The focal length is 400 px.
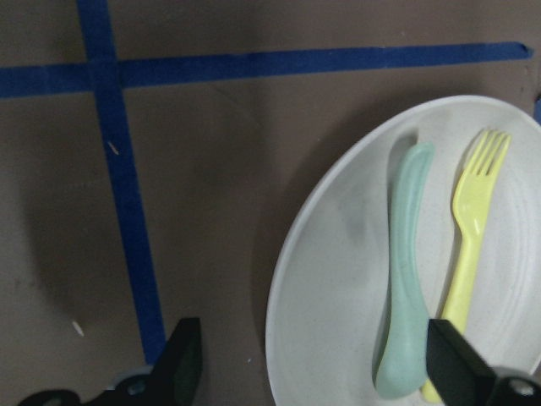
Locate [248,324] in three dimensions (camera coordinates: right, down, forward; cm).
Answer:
(-1.4, 6.0, 19.5)

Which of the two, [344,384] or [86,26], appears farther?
[344,384]

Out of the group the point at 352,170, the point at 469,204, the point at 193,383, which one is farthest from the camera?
the point at 469,204

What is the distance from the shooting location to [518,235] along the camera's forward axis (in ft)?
0.82

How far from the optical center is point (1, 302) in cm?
15.2

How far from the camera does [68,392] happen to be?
0.322 feet

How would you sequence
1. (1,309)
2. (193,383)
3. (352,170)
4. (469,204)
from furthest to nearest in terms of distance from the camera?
(469,204) > (352,170) > (1,309) > (193,383)

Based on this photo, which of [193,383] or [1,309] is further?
[1,309]

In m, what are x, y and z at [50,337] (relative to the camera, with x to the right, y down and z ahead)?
(-0.093, 0.055, 0.161)

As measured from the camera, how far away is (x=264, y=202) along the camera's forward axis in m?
0.18

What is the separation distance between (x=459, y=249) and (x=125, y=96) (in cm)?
19.6

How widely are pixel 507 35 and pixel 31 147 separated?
0.24 meters

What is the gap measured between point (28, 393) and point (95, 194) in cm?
8.8

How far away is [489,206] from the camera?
23.5cm

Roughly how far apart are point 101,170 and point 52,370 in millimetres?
86

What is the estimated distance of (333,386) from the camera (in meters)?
0.22

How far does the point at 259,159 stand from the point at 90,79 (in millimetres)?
74

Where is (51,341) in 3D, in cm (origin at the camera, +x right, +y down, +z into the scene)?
(-9.3, 5.7, 16.2)

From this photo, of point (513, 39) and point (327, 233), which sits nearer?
point (327, 233)

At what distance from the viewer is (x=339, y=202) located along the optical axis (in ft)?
0.64

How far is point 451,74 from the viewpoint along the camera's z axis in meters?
0.21

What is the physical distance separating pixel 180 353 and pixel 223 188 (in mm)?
77

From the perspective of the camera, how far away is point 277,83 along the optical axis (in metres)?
0.17
